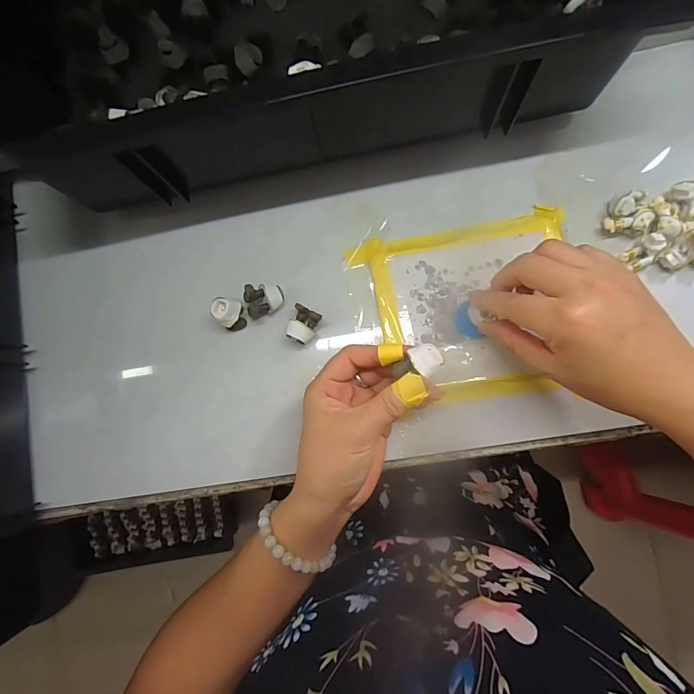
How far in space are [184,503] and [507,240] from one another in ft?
3.617

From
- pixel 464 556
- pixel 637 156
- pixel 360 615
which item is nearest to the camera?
pixel 360 615

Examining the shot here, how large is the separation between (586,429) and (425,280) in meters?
0.163

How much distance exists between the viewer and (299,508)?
9.68 inches

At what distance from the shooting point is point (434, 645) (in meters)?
0.209

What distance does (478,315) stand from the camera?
27.3cm

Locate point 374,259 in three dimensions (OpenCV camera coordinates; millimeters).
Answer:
(22, -71, 311)

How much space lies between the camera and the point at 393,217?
0.316m

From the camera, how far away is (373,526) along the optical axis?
0.368m

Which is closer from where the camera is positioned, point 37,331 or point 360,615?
point 360,615

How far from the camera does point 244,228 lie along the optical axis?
33.6 centimetres

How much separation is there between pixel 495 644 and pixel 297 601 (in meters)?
0.131

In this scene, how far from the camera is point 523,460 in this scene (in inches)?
16.37

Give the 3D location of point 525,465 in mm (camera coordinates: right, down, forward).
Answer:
(194, 128, 415)

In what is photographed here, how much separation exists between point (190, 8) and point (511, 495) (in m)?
0.542

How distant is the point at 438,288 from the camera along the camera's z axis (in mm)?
303

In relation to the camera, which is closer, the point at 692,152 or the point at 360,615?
the point at 360,615

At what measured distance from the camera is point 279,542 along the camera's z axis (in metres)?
0.249

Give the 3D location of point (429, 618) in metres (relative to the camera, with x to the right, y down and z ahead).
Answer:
(0.049, 0.161, 0.227)

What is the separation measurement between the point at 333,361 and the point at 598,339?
153mm

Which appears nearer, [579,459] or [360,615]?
[360,615]

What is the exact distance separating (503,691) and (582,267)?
0.220 m

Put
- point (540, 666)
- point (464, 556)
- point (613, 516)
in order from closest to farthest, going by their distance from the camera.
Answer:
point (540, 666), point (464, 556), point (613, 516)
